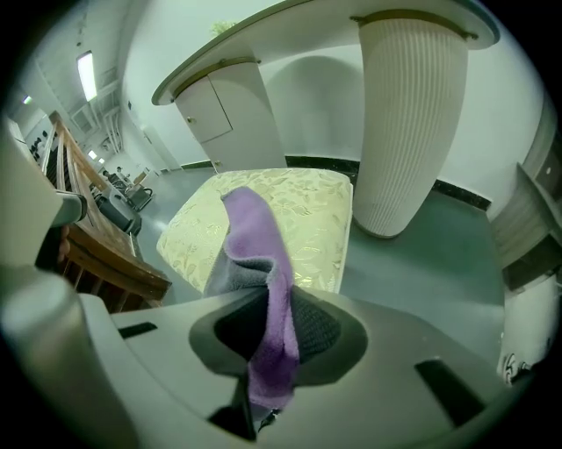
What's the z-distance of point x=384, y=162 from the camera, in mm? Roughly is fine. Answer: 314 millimetres.
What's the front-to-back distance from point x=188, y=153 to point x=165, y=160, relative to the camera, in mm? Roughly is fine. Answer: 626 millimetres.
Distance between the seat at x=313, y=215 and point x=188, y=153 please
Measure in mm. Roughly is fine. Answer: 2283 millimetres.
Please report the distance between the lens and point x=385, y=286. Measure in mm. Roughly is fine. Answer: 414 millimetres.
